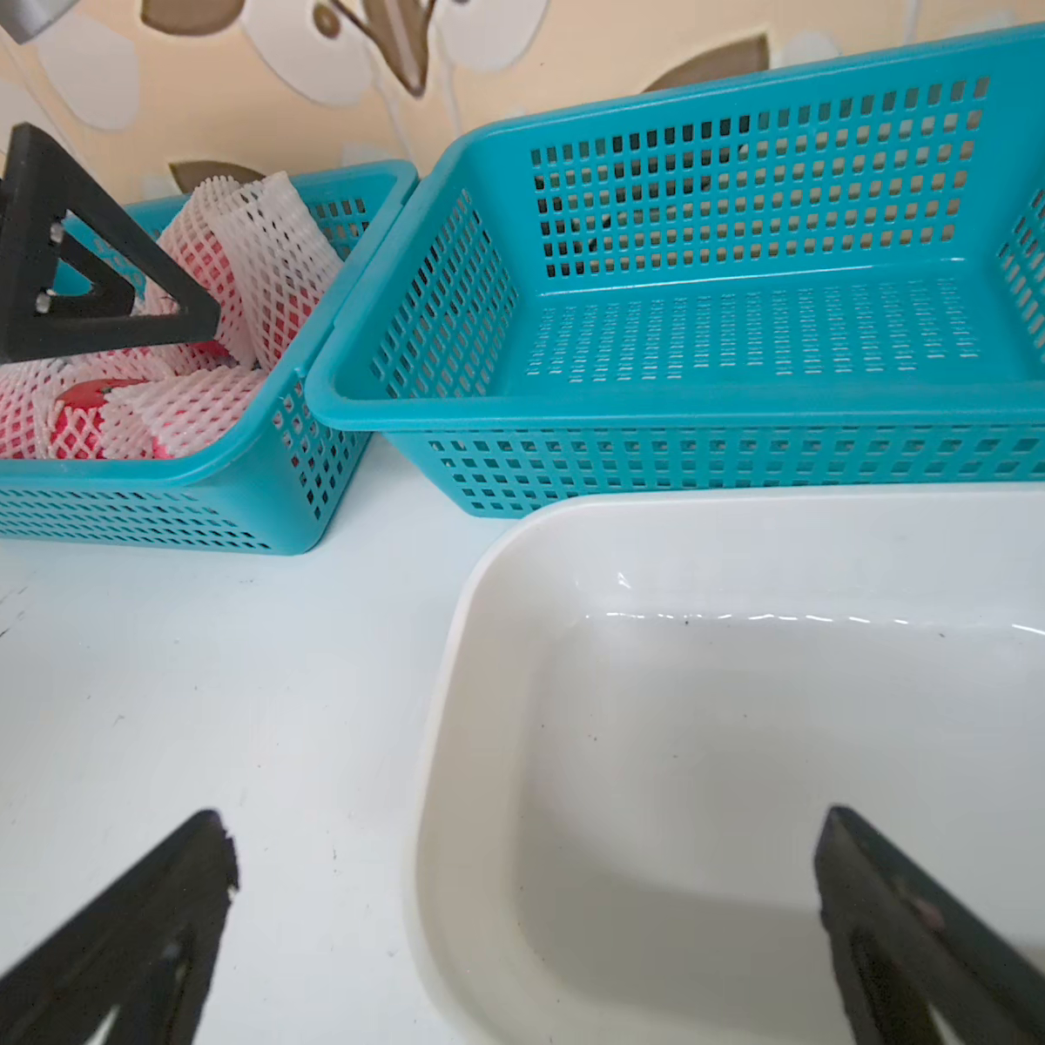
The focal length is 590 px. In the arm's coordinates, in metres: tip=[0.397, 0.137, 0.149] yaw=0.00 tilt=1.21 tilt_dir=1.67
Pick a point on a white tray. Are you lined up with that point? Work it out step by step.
White tray: pixel (1031, 669)
Where the gripper would land if lowered vertically: (609, 966)
Error right in the image ≈ 0.162 m
Error up in the image ≈ 0.080 m
Image right, in the arm's axes = (cos(yaw), sin(yaw)) = (cos(0.00), sin(0.00)) = (1.000, 0.000)
Image up, in the arm's axes = (-sin(yaw), cos(yaw)) = (0.000, 1.000)
Move = error right × image right + error up × image up = 0.162 × (1.000, 0.000) + 0.080 × (0.000, 1.000) = (0.162, 0.080) m
Goal = tip + move = (0.397, 0.137) + (0.162, 0.080) = (0.559, 0.217) m
Length of the move = √(0.162² + 0.080²) = 0.181 m
Lined up (within 0.02 m)? 0.181 ≥ 0.02, so no
